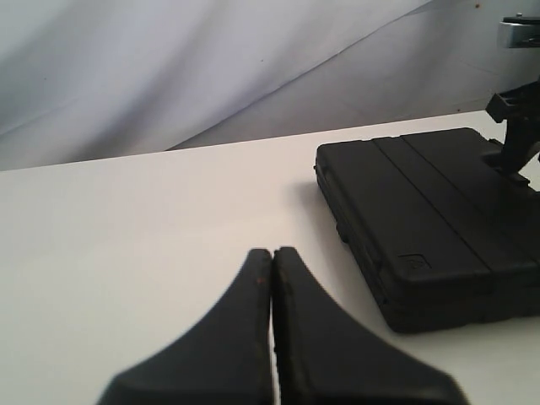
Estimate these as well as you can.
Q: Hey, which is nearer the camera, the surface at [126, 357] or the surface at [279, 285]?
A: The surface at [279, 285].
Q: From the camera, how far is the surface at [67, 186]?
A: 24 in.
Q: Which is nearer to us in this shot, the surface at [493, 376] or the surface at [359, 314]?
A: The surface at [493, 376].
Q: How much is the distance from the surface at [493, 376] to the surface at [279, 285]?
A: 11 in.
Q: In the actual world, the surface at [67, 186] is how far from the surface at [492, 161]?
A: 22 in.
